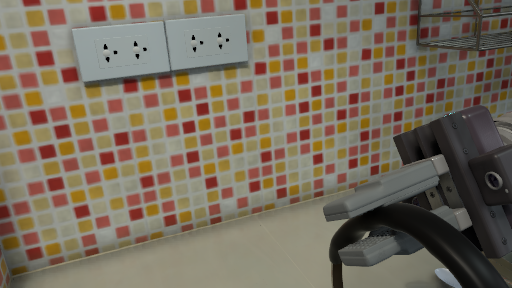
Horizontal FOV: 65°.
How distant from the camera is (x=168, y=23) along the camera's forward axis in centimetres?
56.2

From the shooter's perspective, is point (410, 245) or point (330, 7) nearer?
point (410, 245)

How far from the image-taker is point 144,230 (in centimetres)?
64.8

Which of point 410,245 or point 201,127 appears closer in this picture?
point 410,245

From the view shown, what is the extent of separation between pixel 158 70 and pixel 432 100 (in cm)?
53.3

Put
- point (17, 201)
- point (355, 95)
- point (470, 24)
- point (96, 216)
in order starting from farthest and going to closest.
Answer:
1. point (470, 24)
2. point (355, 95)
3. point (96, 216)
4. point (17, 201)

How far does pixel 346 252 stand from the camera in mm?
245

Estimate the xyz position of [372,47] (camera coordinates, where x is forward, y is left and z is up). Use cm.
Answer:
(70.6, -20.4, 16.9)

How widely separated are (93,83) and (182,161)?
0.575ft

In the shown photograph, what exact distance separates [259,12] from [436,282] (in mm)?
452

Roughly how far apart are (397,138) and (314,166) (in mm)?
436

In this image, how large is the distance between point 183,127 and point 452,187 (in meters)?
0.433

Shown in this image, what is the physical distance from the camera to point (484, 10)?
77.5 cm

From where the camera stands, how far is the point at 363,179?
785 millimetres

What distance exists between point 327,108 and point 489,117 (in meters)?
0.435

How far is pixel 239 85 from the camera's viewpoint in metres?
0.636

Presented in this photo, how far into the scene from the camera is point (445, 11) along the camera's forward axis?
0.742m

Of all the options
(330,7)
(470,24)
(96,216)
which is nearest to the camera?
(96,216)

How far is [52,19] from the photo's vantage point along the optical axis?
51.8 cm

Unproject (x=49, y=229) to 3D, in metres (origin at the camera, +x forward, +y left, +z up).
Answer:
(0.593, 0.304, -0.126)

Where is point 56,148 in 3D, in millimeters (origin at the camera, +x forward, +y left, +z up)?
(564, 279, -6)

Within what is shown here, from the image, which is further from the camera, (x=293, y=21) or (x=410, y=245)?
(x=293, y=21)

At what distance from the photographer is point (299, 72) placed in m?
0.668
